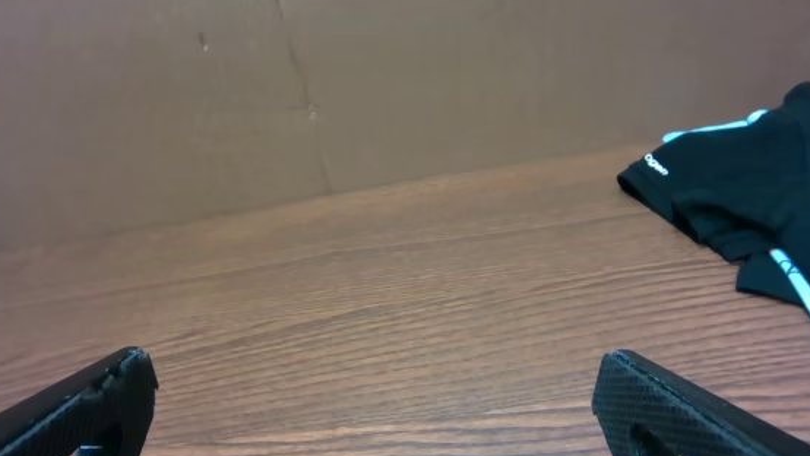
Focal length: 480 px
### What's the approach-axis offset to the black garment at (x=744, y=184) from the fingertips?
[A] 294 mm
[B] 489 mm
[A]

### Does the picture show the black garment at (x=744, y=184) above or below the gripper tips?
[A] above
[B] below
[A]

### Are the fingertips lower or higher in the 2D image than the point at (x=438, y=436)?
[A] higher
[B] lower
[A]

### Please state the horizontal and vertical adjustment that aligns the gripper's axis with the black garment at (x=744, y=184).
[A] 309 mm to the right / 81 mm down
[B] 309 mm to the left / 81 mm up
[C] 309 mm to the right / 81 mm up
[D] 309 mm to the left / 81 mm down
[A]

